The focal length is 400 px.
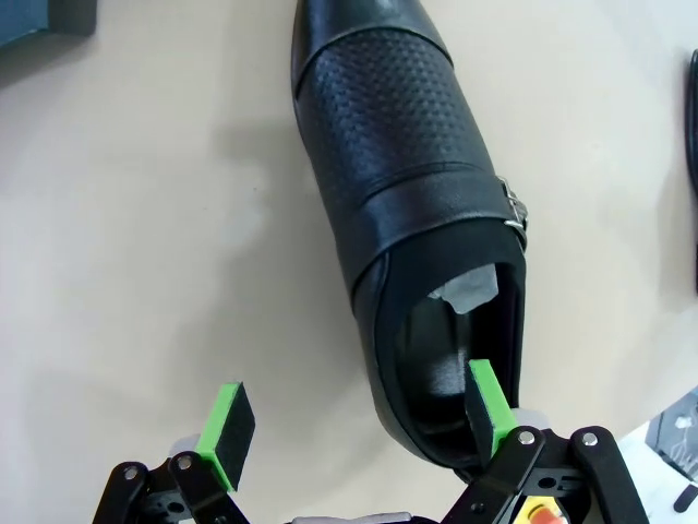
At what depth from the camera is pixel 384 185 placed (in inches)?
5.58

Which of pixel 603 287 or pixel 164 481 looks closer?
pixel 164 481

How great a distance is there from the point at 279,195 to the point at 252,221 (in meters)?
0.020

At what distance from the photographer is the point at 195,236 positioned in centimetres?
20.0

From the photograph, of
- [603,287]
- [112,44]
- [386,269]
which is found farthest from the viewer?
[603,287]

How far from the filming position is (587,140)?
24.4 cm

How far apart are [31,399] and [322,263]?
0.219 meters

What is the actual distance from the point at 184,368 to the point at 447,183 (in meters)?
0.176

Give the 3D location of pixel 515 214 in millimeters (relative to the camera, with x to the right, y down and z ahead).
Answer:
(67, -21, 149)

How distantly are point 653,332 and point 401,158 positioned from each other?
0.344 metres

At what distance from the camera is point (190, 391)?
0.217 m

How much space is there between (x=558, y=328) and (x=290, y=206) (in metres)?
0.215

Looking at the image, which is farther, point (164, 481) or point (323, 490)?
point (323, 490)

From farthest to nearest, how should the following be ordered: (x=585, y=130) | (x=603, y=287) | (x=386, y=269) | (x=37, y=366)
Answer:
1. (x=603, y=287)
2. (x=585, y=130)
3. (x=37, y=366)
4. (x=386, y=269)

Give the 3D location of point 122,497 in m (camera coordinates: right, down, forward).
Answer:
(-0.057, 0.058, 0.076)

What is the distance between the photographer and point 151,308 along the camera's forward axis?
202 millimetres

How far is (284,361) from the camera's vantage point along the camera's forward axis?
226 millimetres

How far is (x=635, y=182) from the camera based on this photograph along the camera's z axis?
10.36 inches

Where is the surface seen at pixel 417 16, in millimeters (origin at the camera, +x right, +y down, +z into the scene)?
(32, -121, 162)

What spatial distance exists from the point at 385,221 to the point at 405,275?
0.021 metres

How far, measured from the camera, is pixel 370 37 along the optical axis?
152 mm

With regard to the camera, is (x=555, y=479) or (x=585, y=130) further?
(x=585, y=130)

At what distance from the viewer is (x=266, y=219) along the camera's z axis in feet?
0.680
